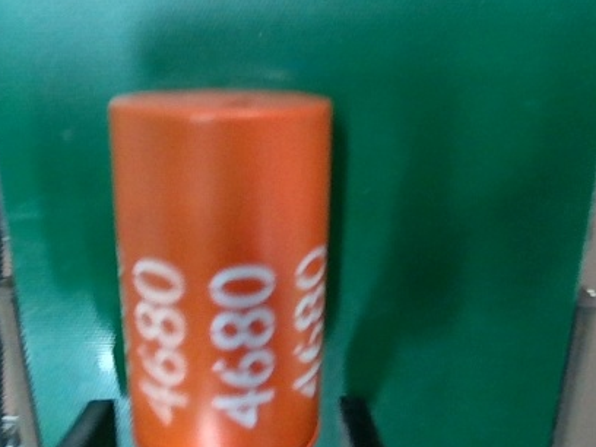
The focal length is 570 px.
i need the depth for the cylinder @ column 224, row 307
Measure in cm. It's about 11.3 centimeters away.
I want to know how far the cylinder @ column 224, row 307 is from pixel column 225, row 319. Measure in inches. Looks like 0.1 inches.
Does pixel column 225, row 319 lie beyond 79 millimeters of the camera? yes
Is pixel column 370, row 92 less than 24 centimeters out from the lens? yes
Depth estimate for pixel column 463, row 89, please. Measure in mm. I'd say 129 millimeters.
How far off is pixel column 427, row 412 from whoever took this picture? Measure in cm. Roughly 16.0 centimeters from the viewpoint.
